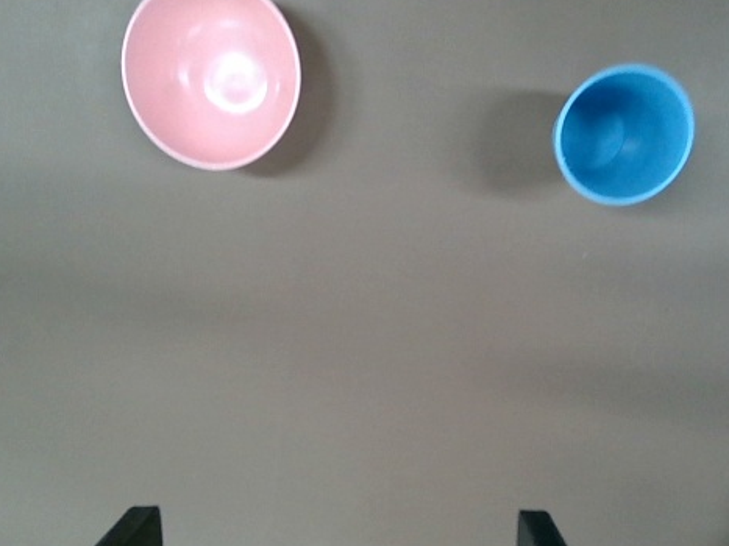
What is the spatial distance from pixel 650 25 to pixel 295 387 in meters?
0.422

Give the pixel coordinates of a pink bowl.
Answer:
(211, 70)

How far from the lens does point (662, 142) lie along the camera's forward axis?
0.410 meters

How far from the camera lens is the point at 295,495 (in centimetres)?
59.0

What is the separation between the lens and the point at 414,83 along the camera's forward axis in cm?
49.2

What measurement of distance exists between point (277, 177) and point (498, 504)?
1.205ft

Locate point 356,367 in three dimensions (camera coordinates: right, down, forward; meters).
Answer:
(-0.007, 0.087, 0.552)

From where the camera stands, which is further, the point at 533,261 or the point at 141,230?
the point at 141,230

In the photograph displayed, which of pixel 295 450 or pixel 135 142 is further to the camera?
pixel 295 450

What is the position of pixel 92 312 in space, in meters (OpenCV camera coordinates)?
(-0.256, 0.038, 0.577)

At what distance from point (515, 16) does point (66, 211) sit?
0.421 m

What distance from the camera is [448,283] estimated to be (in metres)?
0.523

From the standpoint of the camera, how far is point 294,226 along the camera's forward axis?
1.743 feet

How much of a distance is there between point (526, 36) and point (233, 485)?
489 millimetres

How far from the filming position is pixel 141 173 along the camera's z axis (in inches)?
21.27

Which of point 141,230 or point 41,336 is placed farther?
point 41,336

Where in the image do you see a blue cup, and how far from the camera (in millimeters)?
(625, 134), 468 millimeters

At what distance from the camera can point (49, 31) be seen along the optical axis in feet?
1.719

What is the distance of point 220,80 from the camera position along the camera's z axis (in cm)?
50.3
